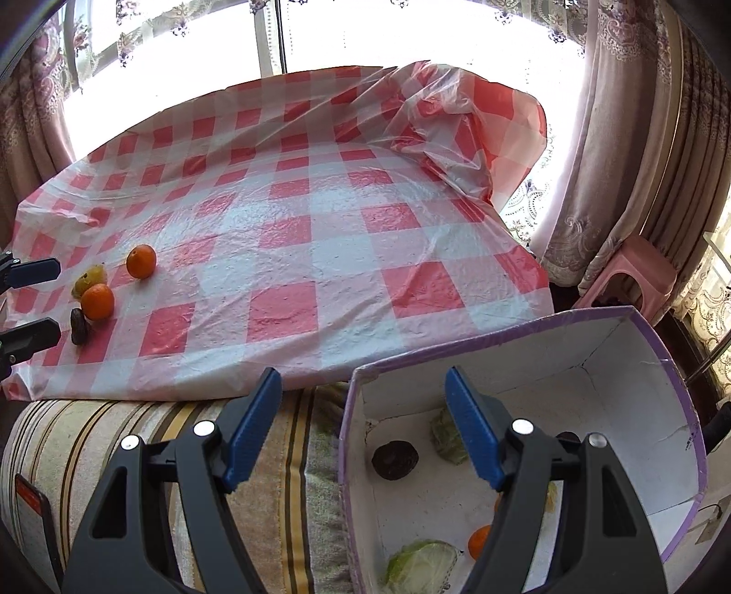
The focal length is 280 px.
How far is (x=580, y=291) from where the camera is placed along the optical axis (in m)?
0.93

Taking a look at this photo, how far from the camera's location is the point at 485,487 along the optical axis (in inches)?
7.95

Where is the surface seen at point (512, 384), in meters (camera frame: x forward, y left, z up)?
(0.263, -0.159, -0.090)

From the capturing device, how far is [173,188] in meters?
0.44

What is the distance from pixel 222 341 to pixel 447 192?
1.017ft

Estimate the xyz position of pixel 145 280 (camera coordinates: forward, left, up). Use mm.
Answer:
(253, 253, 24)

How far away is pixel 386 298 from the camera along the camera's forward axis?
0.22 metres

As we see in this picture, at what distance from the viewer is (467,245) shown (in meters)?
0.26

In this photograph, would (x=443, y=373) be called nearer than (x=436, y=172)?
Yes

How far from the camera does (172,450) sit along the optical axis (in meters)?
0.06

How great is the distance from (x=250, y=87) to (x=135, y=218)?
1.251ft

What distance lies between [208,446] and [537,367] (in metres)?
0.29

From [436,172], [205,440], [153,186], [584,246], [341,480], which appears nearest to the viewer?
[205,440]

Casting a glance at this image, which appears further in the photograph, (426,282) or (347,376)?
(426,282)

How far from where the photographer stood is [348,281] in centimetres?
23.3

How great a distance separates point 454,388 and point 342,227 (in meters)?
0.22

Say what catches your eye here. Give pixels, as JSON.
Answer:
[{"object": "box", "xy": [639, 365]}]

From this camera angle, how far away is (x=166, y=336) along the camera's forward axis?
0.20m
